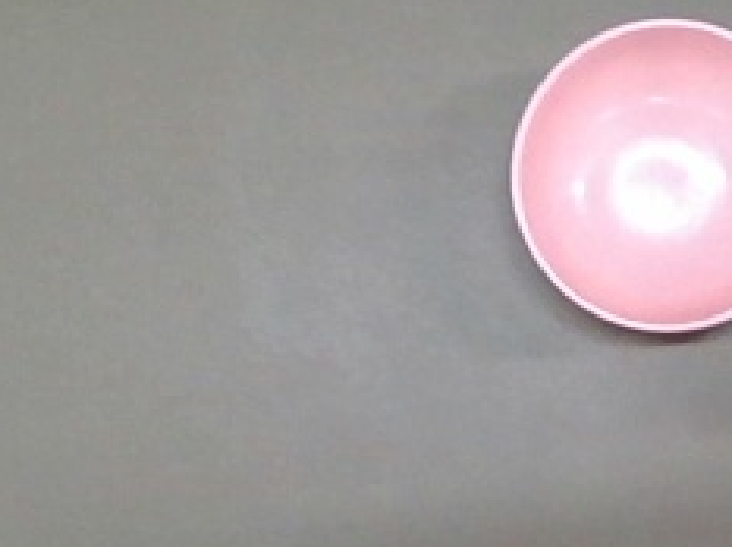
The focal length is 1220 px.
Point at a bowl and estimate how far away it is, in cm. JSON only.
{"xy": [664, 168], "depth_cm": 56.6}
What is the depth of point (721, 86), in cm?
54.4
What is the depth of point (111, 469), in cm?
59.5
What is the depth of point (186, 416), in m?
0.592
